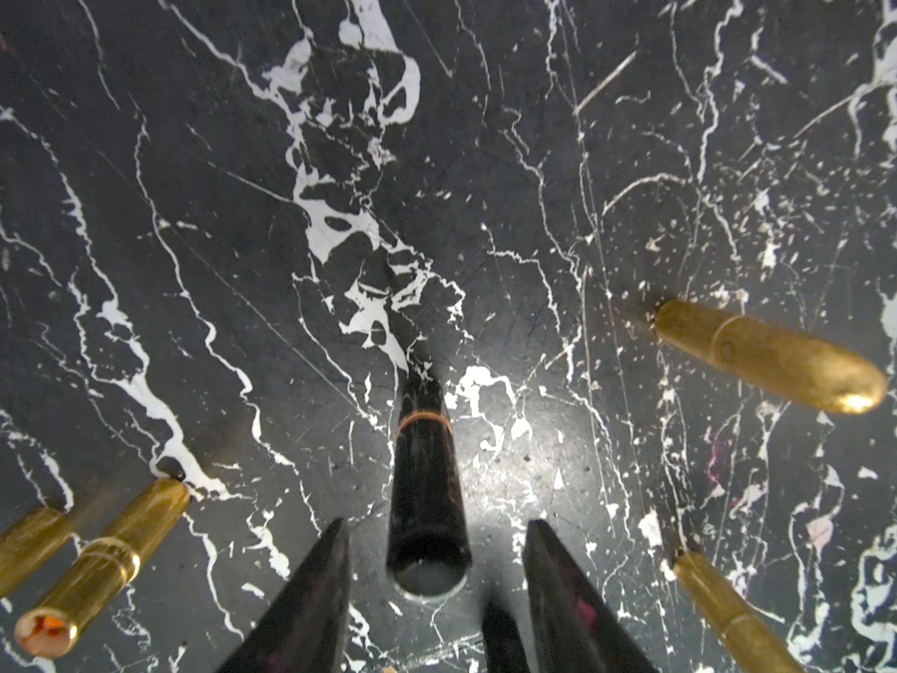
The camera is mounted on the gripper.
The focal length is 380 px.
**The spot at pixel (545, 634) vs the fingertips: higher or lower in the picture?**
lower

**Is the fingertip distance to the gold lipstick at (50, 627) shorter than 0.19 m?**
yes

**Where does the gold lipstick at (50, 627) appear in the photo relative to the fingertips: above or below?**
below

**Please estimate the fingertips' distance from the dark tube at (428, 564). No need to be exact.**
about 0.01 m

